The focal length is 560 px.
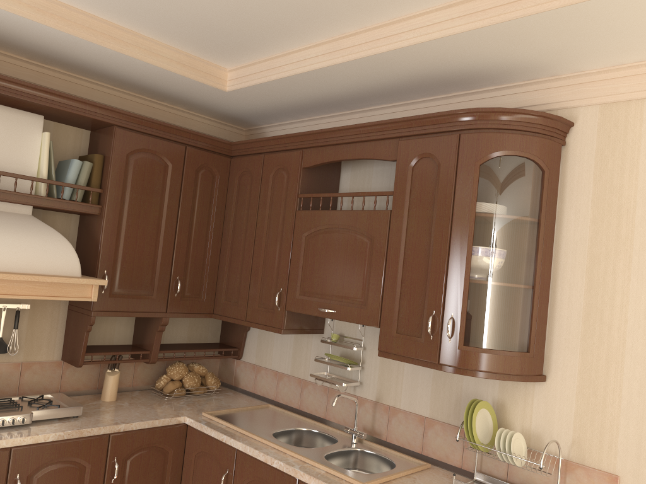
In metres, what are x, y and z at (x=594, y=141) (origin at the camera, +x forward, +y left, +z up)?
(2.15, -1.04, 0.39)

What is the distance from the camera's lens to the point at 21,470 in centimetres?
224

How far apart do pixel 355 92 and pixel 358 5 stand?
2.20 ft

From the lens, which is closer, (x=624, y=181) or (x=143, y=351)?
(x=624, y=181)

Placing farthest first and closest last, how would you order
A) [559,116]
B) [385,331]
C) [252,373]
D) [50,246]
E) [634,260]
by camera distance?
[252,373], [50,246], [385,331], [559,116], [634,260]

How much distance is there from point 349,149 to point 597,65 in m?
1.08

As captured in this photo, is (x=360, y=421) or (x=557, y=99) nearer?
(x=557, y=99)

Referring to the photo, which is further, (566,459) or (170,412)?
(170,412)

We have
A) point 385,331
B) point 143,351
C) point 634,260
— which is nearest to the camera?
point 634,260

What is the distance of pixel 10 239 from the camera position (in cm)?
243

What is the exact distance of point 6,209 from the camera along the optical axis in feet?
8.35

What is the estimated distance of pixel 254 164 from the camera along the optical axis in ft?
10.2

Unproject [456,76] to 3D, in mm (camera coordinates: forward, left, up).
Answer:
(2356, -562, 697)

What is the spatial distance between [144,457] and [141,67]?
184 centimetres

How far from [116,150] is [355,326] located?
1493 millimetres

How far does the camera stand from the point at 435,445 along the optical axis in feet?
8.09

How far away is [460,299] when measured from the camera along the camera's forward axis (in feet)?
7.01

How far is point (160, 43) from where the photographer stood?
2.59 metres

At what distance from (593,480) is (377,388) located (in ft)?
3.35

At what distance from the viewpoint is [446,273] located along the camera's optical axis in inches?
86.2

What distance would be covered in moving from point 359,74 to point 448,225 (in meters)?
0.79

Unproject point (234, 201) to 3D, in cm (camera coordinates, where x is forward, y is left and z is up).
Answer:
(321, 51, 23)

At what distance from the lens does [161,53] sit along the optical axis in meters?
2.61
